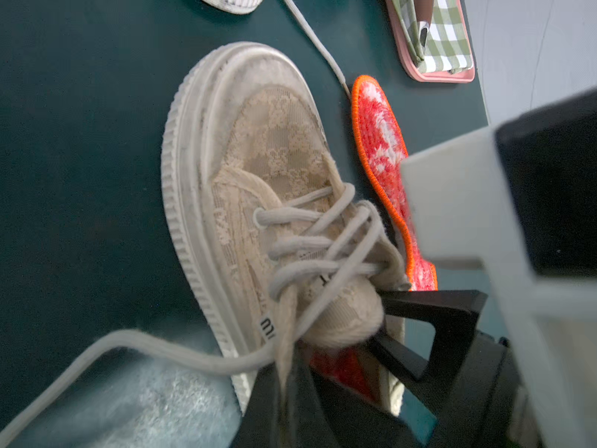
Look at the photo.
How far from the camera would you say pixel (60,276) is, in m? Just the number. 0.102
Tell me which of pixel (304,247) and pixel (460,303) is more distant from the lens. pixel (460,303)
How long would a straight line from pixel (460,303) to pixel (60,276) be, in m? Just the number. 0.188
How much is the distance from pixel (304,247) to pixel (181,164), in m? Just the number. 0.069
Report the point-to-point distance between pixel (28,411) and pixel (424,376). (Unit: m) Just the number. 0.173
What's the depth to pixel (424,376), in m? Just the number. 0.130
